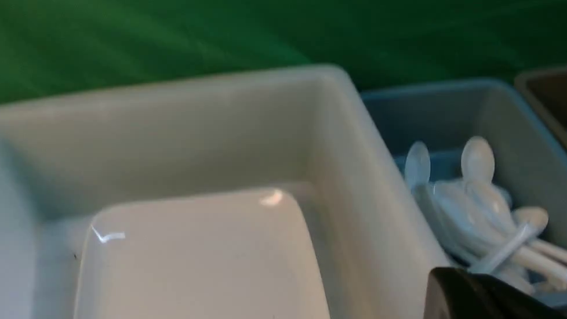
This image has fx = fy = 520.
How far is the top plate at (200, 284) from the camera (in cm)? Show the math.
Physical size ~ 24.4 cm
Edge pixels: (79, 278), (321, 278)
Size in pixels = 321 - 79 = 242 px
Distance = focal length * physical size / size in pixels = 520 * 24.4 / 242 = 52.4 cm
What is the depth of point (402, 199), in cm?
45.9
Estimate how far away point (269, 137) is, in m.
0.608
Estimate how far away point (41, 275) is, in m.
0.566
